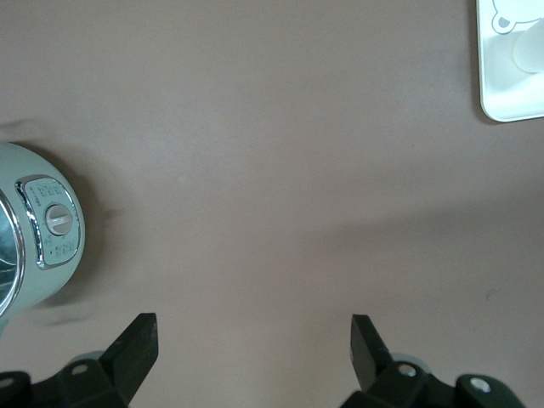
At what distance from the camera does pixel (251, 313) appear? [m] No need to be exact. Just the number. 0.52
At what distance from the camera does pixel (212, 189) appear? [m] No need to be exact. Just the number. 0.49
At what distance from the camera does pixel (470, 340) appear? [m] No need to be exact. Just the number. 0.51
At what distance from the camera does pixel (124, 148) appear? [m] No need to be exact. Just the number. 0.49
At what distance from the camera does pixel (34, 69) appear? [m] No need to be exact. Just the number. 0.48
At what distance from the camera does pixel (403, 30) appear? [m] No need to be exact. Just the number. 0.45
